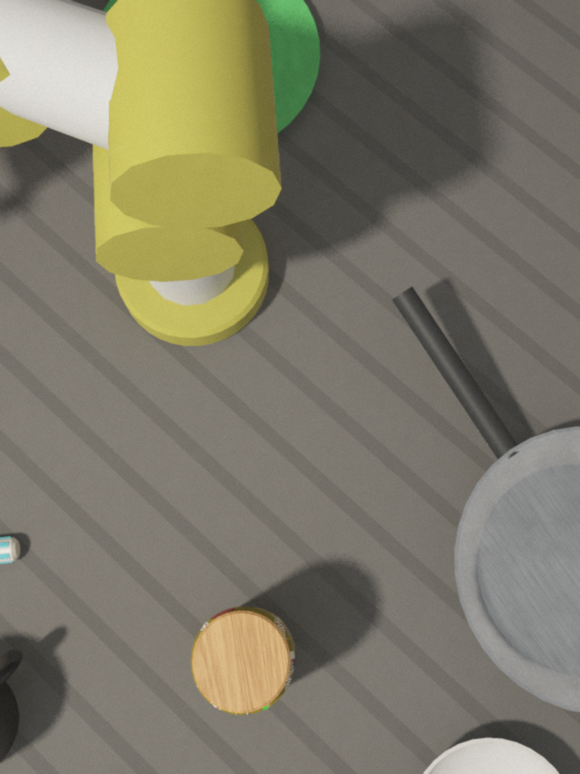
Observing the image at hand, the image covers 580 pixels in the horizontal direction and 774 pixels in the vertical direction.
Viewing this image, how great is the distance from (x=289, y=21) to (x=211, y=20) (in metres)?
0.415

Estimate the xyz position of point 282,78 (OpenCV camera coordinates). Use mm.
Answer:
(-8, -311, 936)

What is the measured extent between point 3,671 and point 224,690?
224 mm

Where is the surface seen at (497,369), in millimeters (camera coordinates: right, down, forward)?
(195, -16, 872)

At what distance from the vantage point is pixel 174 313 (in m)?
0.851

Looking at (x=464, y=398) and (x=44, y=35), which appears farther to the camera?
(x=464, y=398)

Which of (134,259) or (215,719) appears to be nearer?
(134,259)

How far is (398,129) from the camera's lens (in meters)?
0.932

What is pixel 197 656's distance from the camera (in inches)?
26.92

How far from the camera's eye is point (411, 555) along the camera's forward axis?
2.731ft

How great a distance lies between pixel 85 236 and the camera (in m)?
0.907

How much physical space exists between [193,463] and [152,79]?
1.287 ft

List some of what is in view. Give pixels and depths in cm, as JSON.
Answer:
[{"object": "jar", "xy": [243, 660], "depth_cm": 68.3}]

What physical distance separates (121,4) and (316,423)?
413 millimetres

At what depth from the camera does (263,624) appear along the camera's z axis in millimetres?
689

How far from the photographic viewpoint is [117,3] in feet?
1.916

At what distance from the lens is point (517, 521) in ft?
2.739
